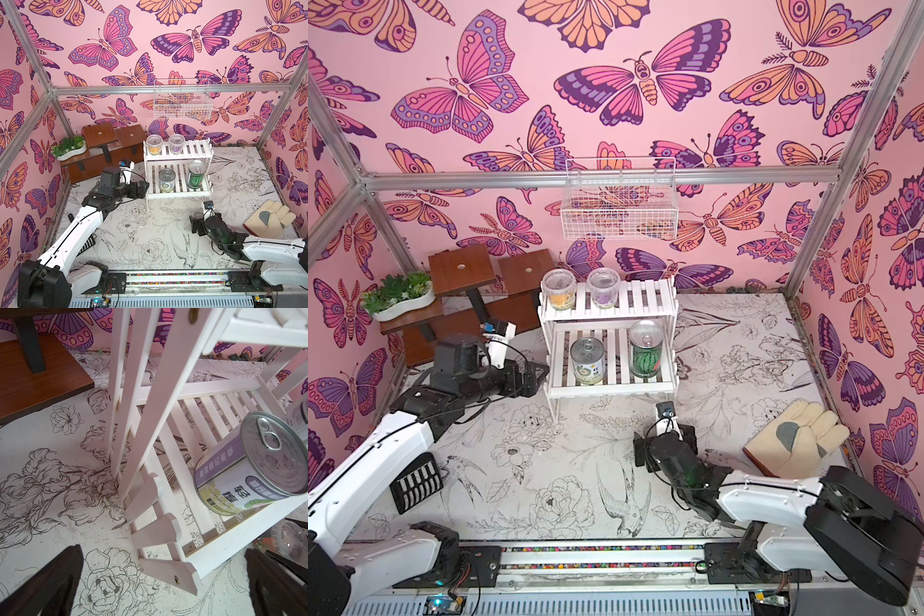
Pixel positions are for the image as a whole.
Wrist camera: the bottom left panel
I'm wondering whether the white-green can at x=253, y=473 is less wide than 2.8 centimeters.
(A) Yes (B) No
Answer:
(B) No
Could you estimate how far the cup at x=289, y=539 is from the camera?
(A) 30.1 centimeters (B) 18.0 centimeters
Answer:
(A) 30.1 centimeters
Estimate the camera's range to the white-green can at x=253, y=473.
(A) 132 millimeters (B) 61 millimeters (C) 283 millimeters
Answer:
(A) 132 millimeters
